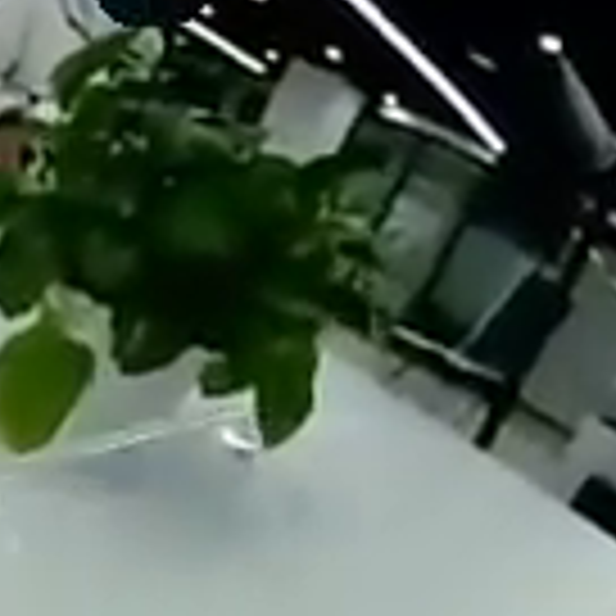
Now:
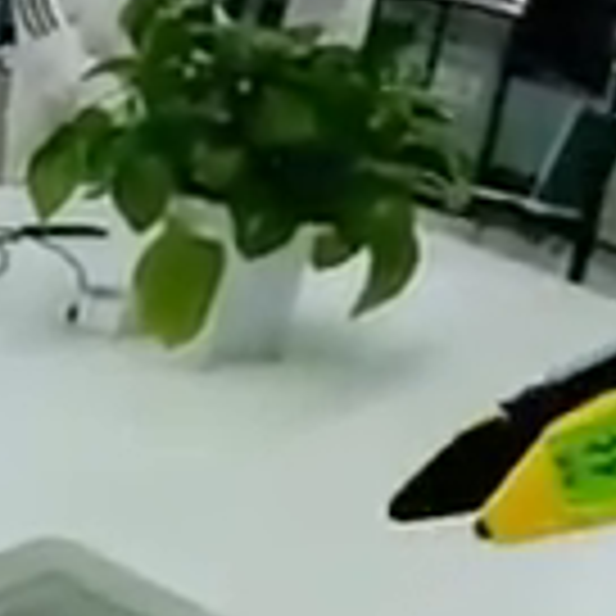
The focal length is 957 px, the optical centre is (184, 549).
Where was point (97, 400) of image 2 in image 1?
out of view
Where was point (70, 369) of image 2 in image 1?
out of view
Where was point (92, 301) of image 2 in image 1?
out of view
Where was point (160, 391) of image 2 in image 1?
out of view
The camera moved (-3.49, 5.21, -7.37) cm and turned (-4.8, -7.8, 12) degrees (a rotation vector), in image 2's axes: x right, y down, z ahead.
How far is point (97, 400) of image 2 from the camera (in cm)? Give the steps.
Same point in image 1: out of view, so can't triangulate
Depth: about 64.2 cm
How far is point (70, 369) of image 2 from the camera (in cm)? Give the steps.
Same point in image 1: out of view, so can't triangulate
Depth: about 68.7 cm
